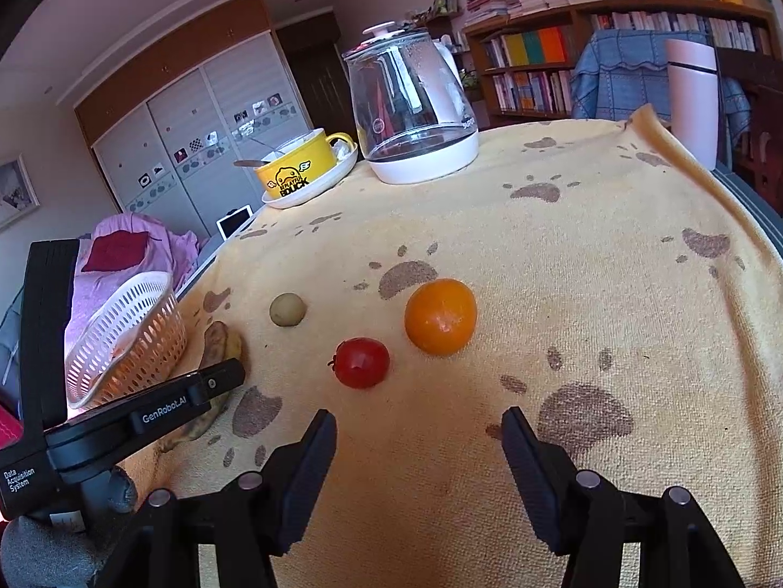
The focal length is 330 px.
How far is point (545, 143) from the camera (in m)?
0.365
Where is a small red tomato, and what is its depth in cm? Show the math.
Position in the image: (360, 363)
Opposite edges: (336, 350), (385, 375)
Size in pixels = √((385 - 336)² + (375 - 350)²) = 55 px
Actual size ≈ 2.9 cm
Distance from the camera = focal length · actual size / size in pixels = 330 · 2.9 / 55 = 17.4 cm
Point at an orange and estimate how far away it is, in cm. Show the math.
Position in the image: (441, 310)
Opposite edges: (440, 279), (440, 355)
Size in pixels = 355 - 279 = 76 px
Actual size ≈ 3.9 cm
Distance from the camera = focal length · actual size / size in pixels = 330 · 3.9 / 76 = 16.9 cm
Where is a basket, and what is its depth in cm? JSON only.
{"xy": [131, 344], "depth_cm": 18.6}
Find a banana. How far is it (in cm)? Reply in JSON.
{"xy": [221, 341], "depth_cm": 21.7}
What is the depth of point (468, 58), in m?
1.717
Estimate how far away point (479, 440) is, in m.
0.141
